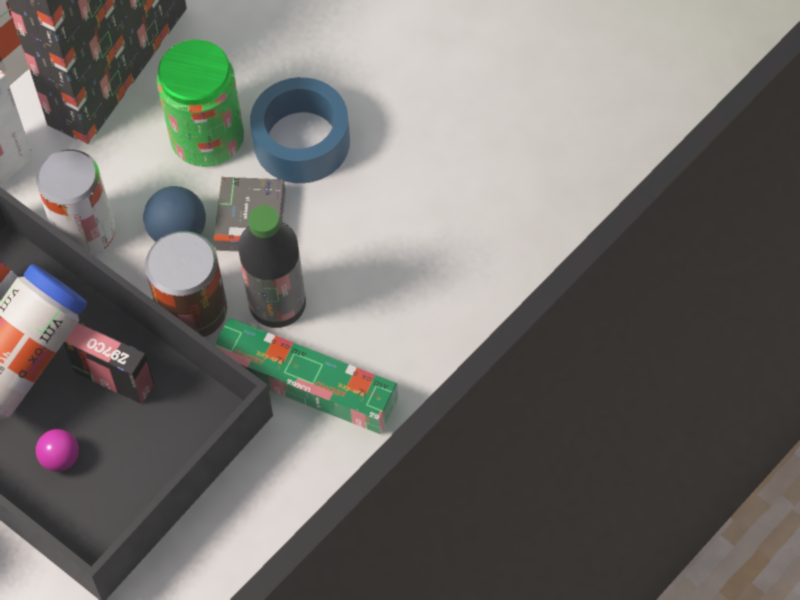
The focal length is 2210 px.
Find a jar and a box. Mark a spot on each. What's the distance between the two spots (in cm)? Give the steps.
Jar: pixel (200, 103), depth ≈ 230.7 cm
Box: pixel (109, 362), depth ≈ 222.9 cm
Gap in the image plane ≈ 28.1 cm
Depth gap = 230.7 − 222.9 = 7.8 cm
Distance = √(gap in the image plane² + depth gap²) = √(28.1² + 7.8²) = 29.2 cm
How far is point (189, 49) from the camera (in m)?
2.326
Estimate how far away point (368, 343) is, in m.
2.316
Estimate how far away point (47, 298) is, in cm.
219.6
